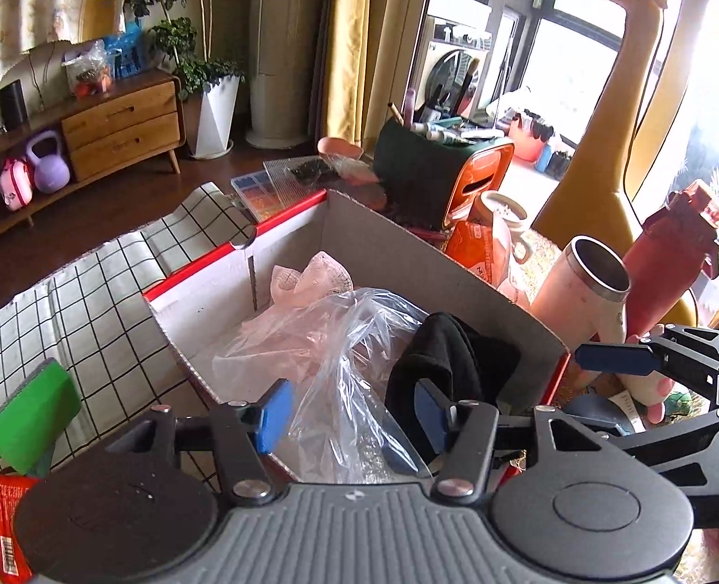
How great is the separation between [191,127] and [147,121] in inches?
9.42

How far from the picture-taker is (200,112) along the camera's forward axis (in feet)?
4.20

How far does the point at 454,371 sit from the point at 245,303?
21.3 cm

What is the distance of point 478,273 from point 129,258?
437mm

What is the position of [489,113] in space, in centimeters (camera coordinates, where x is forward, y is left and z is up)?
(230.5, -100.7, 138.9)

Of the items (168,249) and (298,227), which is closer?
(298,227)

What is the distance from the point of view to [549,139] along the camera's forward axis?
2078 millimetres

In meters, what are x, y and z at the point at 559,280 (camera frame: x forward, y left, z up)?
(0.326, -0.212, 0.013)

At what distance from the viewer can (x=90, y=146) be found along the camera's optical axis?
993 mm

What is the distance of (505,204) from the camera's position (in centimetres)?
46.0

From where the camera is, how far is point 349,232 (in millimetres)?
359

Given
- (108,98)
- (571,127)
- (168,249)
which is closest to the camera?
(168,249)

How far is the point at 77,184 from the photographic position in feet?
3.42

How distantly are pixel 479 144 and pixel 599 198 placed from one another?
661 mm

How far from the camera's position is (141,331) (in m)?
0.33

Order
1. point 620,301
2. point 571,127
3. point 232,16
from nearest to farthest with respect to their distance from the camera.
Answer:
point 620,301, point 232,16, point 571,127

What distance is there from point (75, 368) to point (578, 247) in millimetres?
575

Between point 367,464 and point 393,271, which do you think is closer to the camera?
point 367,464

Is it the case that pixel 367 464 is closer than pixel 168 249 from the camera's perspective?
Yes

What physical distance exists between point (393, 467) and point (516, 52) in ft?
9.72

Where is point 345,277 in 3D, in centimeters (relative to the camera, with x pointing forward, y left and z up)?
(27.9, 1.2, 1.2)

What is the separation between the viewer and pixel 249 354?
9.58 inches

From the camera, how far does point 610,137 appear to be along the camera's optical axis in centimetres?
70.6
